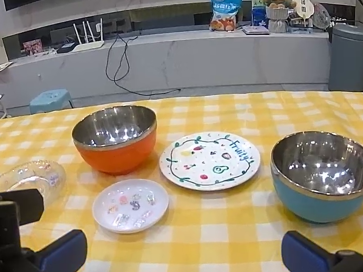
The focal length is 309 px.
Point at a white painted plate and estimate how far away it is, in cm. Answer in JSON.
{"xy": [210, 161], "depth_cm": 44.6}
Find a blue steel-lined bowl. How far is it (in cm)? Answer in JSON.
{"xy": [324, 175], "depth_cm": 34.1}
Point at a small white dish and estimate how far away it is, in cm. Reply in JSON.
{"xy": [130, 205], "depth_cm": 38.5}
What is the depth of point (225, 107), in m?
0.606
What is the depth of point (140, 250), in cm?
32.5
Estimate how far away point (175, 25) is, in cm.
183.3
